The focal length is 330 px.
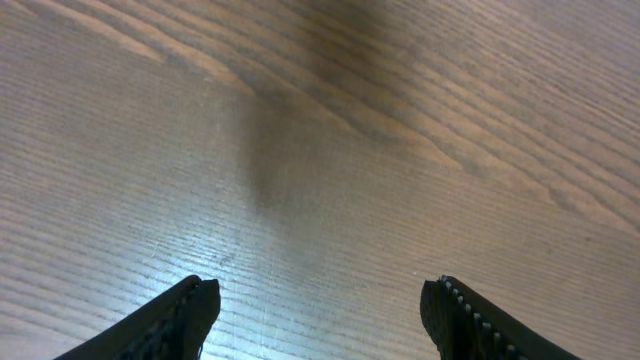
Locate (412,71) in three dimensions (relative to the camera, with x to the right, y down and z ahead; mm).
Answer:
(66, -80, 237)

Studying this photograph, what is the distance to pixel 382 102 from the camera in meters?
0.232

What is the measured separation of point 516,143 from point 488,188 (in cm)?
4.3

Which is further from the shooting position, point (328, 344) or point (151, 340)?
point (328, 344)

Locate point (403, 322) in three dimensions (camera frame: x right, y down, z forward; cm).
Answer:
(5.9, 10.4, 23.6)

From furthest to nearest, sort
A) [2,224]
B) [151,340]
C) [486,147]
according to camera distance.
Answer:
[486,147] → [2,224] → [151,340]

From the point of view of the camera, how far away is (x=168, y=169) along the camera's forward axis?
20.4 centimetres

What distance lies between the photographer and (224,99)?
0.691ft

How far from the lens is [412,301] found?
0.237 m

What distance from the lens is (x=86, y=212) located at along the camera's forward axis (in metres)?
0.195

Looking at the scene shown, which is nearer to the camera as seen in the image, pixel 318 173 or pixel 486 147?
pixel 318 173

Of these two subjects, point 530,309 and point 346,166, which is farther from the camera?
point 530,309

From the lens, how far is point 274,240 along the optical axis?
21.7 centimetres

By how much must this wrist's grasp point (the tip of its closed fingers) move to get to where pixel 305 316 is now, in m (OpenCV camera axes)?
(-0.011, 0.059, 0.126)

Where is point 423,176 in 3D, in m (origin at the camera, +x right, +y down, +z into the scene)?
(0.074, -0.003, 0.238)

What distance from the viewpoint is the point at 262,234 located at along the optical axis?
21.5 cm

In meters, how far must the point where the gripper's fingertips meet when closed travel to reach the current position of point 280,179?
0.130

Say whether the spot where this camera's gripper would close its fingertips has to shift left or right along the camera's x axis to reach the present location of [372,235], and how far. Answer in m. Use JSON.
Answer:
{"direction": "right", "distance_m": 0.036}

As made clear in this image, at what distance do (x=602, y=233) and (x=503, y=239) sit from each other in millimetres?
97

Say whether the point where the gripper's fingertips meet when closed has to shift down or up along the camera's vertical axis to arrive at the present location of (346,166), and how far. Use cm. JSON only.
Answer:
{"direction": "up", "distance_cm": 4.3}

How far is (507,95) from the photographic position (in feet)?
0.828

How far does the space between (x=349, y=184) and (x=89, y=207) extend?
0.164m

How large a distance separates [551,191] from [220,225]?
0.844ft

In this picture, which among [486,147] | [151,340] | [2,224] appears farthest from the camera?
[486,147]

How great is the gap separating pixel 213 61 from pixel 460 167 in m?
0.190

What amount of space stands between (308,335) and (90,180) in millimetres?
171

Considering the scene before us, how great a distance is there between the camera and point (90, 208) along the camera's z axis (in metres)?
0.195
